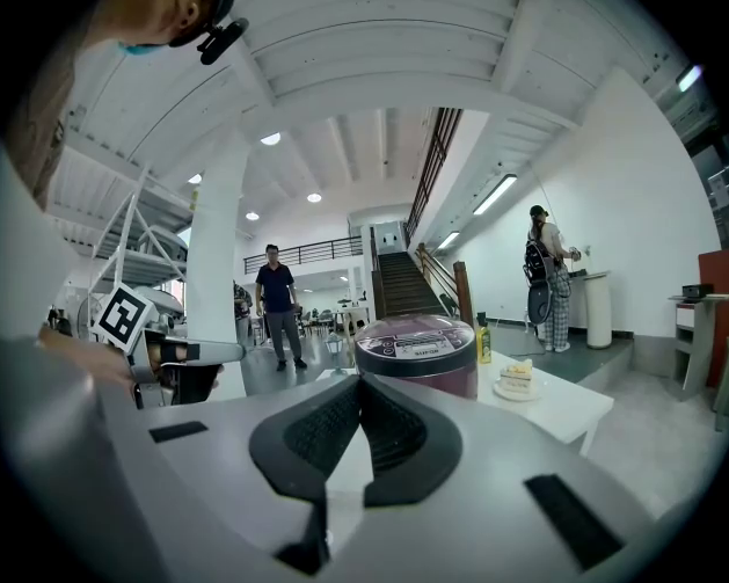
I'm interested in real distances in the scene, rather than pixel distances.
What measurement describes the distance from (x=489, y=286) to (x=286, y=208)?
8.688 meters

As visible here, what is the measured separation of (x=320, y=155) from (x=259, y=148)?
2.182 metres

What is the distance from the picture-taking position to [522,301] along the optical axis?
8.505 ft

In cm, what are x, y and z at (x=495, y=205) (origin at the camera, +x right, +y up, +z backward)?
(265.4, 173.3, -283.9)

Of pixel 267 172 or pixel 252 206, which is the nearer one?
pixel 267 172

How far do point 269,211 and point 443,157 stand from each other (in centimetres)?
818.8

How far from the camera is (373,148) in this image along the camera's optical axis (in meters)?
5.337

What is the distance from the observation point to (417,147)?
5.203 metres

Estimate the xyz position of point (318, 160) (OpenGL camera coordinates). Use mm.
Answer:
(-1753, 4936, -5562)

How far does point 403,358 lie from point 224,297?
1.254 m

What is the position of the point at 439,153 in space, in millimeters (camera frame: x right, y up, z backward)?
(1363, 2494, -2524)

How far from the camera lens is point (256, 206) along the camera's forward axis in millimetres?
7167

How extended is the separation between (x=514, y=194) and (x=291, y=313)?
419.4cm

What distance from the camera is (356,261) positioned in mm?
7184

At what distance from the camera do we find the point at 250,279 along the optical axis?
23.972 ft

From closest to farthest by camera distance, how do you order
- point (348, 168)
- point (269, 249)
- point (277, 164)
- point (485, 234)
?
point (269, 249)
point (485, 234)
point (277, 164)
point (348, 168)

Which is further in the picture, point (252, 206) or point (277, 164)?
point (252, 206)

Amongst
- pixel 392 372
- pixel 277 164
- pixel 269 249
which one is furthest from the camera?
pixel 277 164

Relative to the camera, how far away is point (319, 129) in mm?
4222

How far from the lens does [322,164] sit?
19.011 feet

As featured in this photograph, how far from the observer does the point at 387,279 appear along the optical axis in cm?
486.1

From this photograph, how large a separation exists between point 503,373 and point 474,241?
4576 millimetres

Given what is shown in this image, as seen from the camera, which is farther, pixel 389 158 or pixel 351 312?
pixel 389 158
